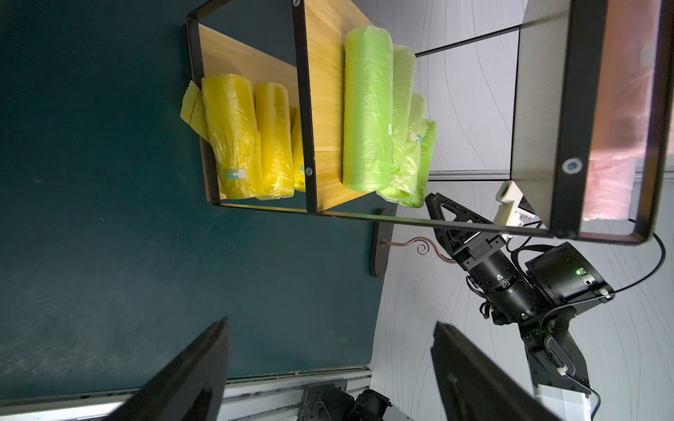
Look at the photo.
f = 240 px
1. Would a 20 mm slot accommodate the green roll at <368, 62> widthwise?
No
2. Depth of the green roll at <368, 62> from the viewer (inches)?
8.3 in
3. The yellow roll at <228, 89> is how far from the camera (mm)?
251 mm
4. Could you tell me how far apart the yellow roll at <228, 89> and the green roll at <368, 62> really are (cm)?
14.9 cm
